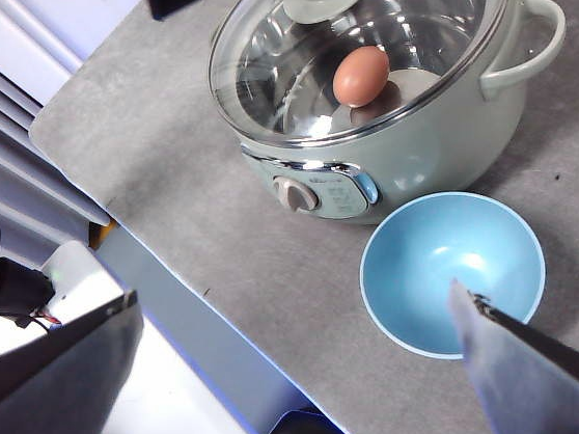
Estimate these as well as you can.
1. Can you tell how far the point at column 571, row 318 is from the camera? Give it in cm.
31.9
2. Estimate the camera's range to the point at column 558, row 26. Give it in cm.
28.8
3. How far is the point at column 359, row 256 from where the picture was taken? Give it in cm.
41.4
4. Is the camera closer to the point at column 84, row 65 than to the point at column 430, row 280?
No.
